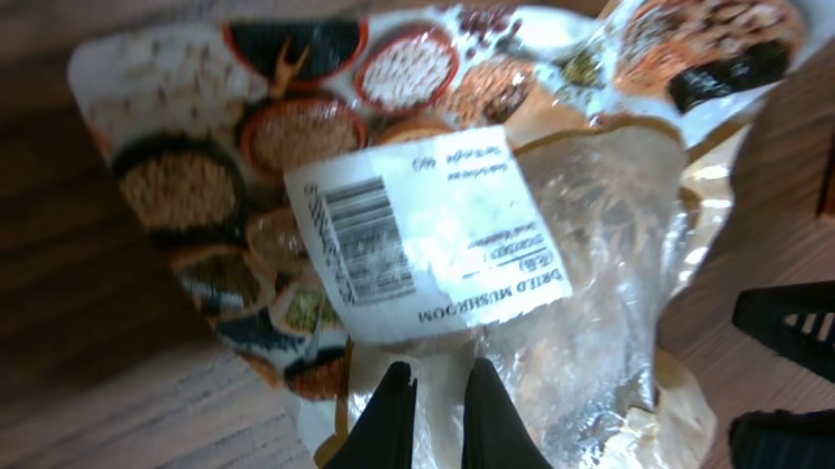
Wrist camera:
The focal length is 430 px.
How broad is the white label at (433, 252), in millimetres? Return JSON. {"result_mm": 49}
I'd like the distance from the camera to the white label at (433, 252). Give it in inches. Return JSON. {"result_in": 3.4}
